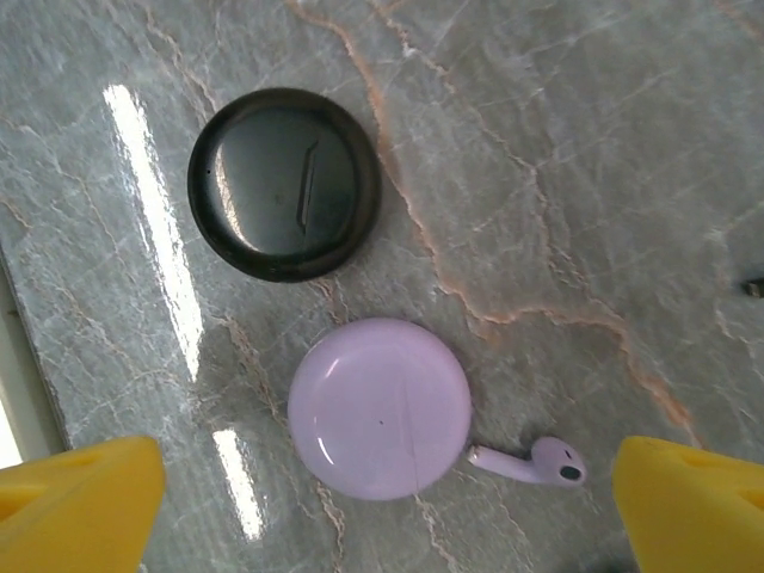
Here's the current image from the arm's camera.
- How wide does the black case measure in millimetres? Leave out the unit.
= 48
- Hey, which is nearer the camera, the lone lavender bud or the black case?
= black case
